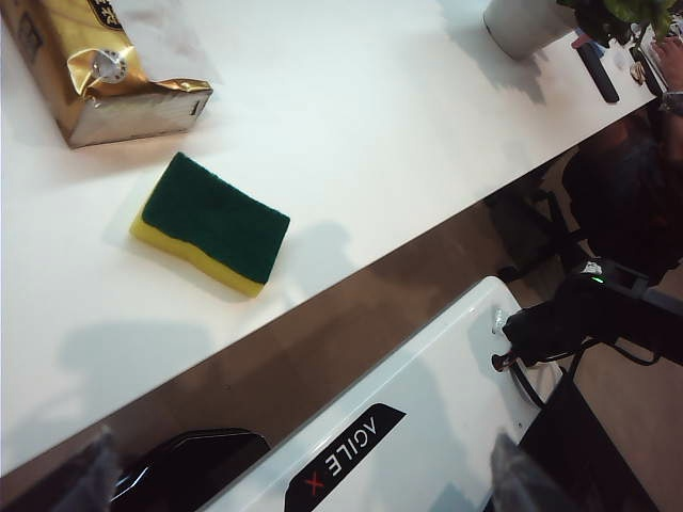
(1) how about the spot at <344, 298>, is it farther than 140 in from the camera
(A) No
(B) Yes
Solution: (A) No
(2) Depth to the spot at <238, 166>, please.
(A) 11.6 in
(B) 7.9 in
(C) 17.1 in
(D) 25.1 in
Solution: (C) 17.1 in
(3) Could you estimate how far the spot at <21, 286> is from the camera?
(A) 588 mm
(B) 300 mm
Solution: (B) 300 mm
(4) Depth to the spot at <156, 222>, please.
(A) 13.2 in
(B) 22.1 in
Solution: (A) 13.2 in
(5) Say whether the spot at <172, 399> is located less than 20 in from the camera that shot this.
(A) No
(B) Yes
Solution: (A) No
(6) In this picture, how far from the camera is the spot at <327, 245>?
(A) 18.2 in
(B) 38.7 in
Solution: (A) 18.2 in
